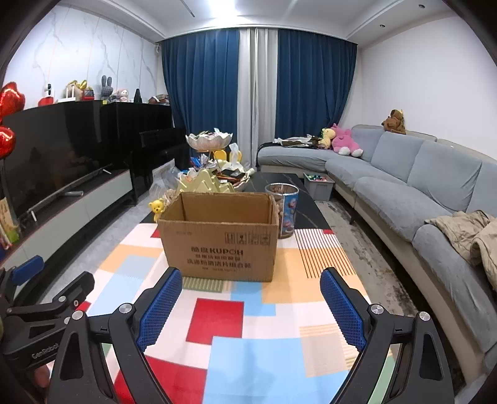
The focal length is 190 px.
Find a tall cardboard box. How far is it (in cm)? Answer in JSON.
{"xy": [213, 236], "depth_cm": 35.0}
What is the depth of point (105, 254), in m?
1.037
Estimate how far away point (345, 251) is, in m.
1.125
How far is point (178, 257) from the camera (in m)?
0.380
